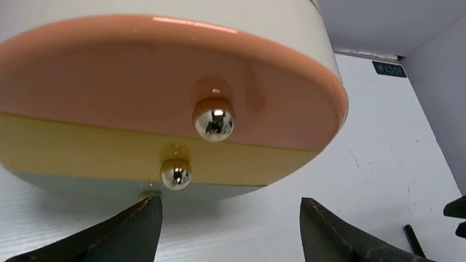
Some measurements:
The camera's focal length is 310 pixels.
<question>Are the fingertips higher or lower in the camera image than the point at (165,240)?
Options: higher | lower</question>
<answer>higher</answer>
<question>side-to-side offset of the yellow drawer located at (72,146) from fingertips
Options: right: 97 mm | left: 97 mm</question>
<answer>left: 97 mm</answer>
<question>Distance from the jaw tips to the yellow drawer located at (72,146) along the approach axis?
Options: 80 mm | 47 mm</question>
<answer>47 mm</answer>
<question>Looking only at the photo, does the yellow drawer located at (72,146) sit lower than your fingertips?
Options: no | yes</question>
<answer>no</answer>
